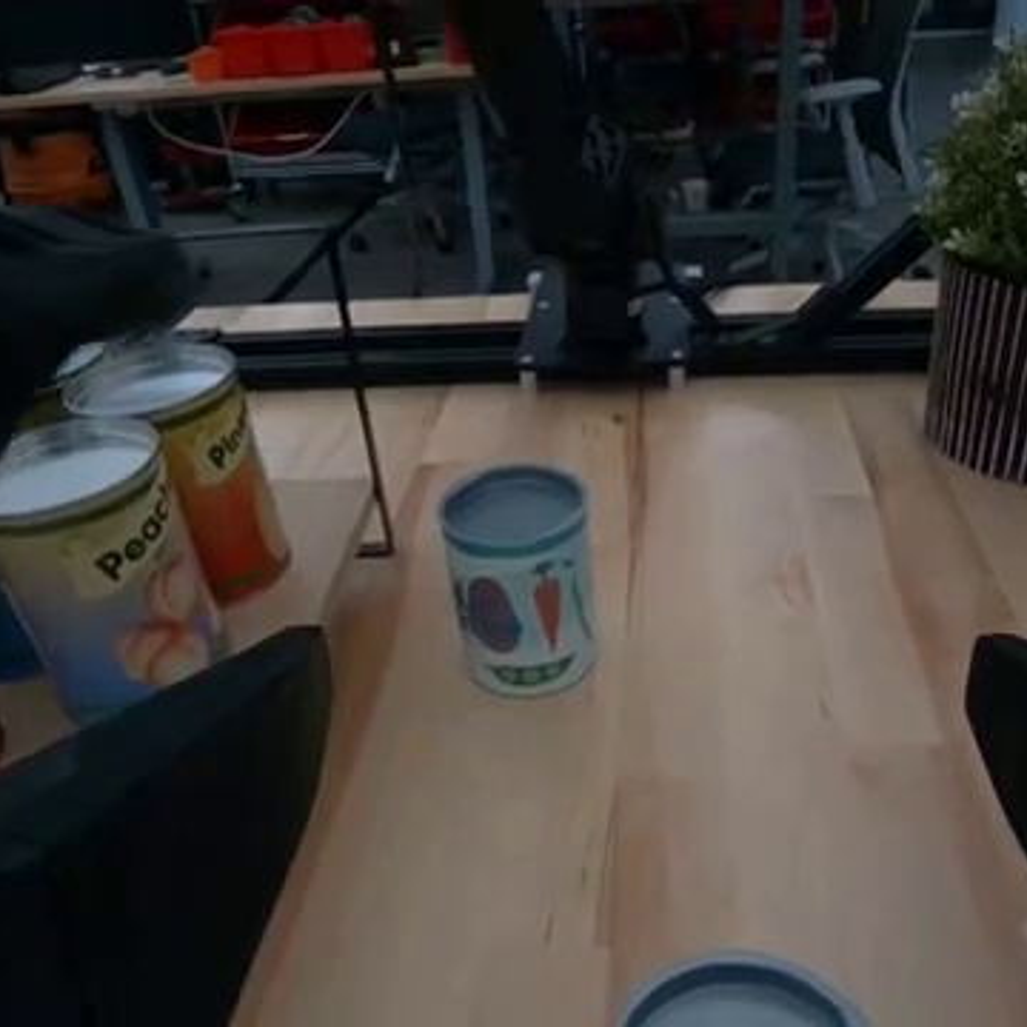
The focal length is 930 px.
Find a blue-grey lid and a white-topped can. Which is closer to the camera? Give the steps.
Blue-grey lid: pixel (514, 509), depth ≈ 40.1 cm
White-topped can: pixel (78, 512), depth ≈ 30.4 cm
Compare the depths: 30.4 < 40.1
Closer to the camera: white-topped can
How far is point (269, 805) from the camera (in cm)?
8.8
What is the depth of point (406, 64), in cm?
296.9
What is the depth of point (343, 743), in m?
0.403
